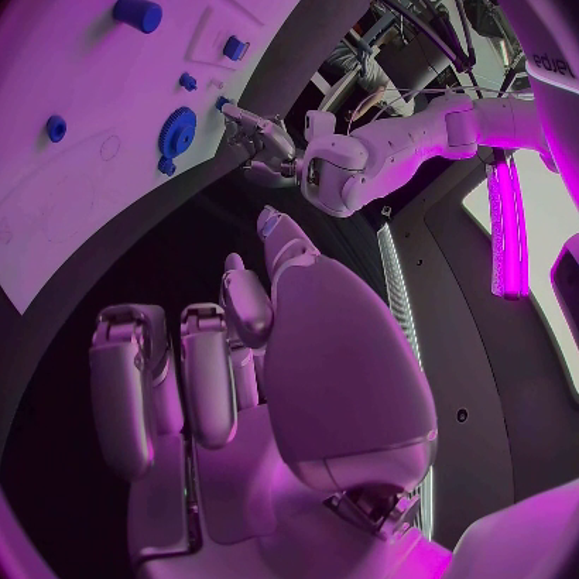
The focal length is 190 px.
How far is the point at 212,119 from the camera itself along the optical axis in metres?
0.253

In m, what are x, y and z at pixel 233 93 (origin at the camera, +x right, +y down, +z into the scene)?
(-0.093, -0.264, 0.248)

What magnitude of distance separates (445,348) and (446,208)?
1.557 meters

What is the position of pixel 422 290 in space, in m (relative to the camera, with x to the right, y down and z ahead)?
(1.341, 0.004, 1.642)

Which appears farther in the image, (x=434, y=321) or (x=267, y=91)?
(x=434, y=321)

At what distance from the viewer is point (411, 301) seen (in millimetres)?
1703

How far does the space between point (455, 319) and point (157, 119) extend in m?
1.865

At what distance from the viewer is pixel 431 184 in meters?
2.318

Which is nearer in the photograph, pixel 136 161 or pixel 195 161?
pixel 136 161

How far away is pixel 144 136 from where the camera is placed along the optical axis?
151mm

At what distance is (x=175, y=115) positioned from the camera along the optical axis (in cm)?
16.9

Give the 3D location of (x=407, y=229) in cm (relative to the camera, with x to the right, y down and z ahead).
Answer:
(166.3, -68.1, 234.0)

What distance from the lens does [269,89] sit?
34.7cm

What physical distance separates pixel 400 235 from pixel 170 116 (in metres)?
2.869

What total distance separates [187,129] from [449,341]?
1766mm

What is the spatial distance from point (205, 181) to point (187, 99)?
0.261 m

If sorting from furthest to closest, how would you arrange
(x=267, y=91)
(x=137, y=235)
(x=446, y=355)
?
(x=446, y=355)
(x=267, y=91)
(x=137, y=235)

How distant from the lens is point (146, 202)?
9.65 inches

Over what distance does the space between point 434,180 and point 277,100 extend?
3.109 m

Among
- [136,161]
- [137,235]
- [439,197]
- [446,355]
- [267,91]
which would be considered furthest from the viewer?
[439,197]

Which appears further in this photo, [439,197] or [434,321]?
[439,197]

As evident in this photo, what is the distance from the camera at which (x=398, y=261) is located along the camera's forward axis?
2.160 meters

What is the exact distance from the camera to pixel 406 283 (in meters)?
1.891
